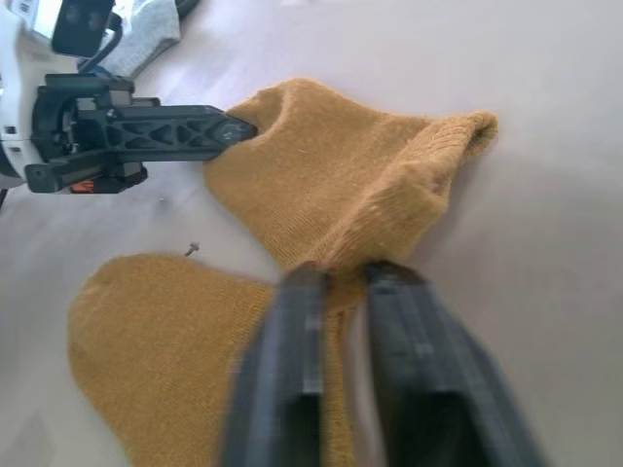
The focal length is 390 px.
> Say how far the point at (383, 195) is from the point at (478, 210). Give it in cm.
5.2
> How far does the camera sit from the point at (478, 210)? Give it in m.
0.130
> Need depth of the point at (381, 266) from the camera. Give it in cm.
8.7
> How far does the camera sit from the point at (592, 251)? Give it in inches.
4.3
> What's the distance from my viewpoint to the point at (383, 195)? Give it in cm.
9.6
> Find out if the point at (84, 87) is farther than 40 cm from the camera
no
